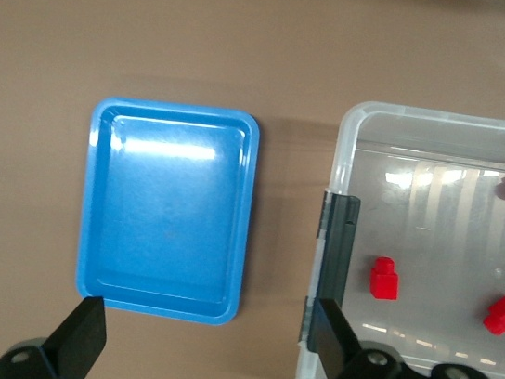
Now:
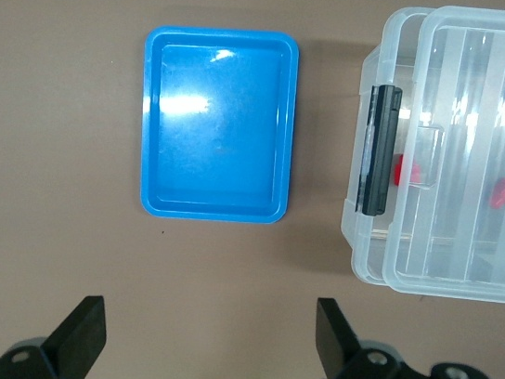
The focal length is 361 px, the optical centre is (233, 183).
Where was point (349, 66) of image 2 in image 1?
[320, 150]
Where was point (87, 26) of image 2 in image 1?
[38, 91]
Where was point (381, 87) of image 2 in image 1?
[333, 196]
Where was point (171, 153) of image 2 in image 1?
[115, 233]
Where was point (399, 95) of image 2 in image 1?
[357, 205]
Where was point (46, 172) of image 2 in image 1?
out of view
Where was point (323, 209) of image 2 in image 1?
[283, 312]
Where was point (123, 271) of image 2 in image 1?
hidden
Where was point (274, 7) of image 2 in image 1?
[237, 81]
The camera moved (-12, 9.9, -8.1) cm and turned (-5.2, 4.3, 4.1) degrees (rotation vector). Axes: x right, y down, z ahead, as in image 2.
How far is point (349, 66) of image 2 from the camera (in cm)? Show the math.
In image 1: (320, 150)
Lens distortion: small
Corrected for the turn = (320, 150) rotated by (5.2, -4.3, -4.1) degrees = (289, 112)
Disparity in x = 289 - 349 = -60 px
Pixels from centre = 289 - 233 = 56 px
Depth = (focal length * move right - pixels from centre * move ahead) / disparity = (361 * (-12) - 56 * (-8.1)) / (-60) = (-4332 - (-453.6)) / (-60) = -3878.4 / (-60) = 64.6 cm
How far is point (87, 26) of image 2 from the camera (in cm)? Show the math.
In image 1: (38, 91)
Lens distortion: small
Corrected for the turn = (38, 91) rotated by (5.2, -4.3, -4.1) degrees = (-12, 66)
Disparity in x = -12 - 87 = -99 px
Pixels from centre = -12 - 233 = -245 px
Depth = (focal length * move right - pixels from centre * move ahead) / disparity = (361 * (-12) - (-245) * (-8.1)) / (-99) = (-4332 - 1984.5) / (-99) = -6316.5 / (-99) = 63.8 cm
